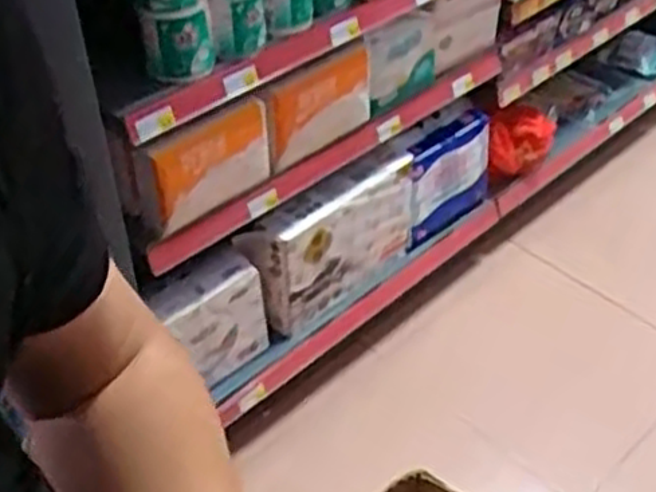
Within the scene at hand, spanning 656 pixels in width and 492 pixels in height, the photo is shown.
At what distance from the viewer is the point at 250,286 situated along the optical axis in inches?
63.05

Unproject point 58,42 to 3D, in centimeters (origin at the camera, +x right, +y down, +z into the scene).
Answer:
(-29.0, -21.9, 95.5)

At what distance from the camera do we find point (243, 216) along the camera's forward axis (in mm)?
1445

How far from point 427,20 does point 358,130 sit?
0.773 ft

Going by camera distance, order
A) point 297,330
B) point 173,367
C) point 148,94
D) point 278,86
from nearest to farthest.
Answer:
point 173,367, point 148,94, point 278,86, point 297,330

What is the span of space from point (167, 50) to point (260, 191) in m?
0.32

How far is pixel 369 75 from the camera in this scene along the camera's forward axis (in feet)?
5.07

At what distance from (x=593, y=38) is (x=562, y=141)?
0.32m

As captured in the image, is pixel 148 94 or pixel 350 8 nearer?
pixel 148 94

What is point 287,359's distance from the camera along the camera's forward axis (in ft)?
5.88

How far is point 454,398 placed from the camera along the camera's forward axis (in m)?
2.37

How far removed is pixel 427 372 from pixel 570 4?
39.29 inches

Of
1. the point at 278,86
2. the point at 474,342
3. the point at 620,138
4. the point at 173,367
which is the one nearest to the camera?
the point at 173,367

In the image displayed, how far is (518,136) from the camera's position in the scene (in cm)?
200.8

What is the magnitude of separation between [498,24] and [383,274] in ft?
1.83

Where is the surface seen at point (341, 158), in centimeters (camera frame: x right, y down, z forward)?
(2.4, -15.6, 159.0)

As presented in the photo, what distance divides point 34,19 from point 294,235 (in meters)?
0.72

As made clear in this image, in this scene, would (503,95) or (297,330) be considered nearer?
(297,330)

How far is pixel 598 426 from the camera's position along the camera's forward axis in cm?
209.6

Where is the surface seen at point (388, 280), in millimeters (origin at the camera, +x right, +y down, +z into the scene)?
(128, 74, 1892)

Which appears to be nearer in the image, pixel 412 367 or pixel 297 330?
pixel 297 330

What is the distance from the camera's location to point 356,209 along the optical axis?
168.0cm

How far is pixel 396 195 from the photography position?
69.58 inches
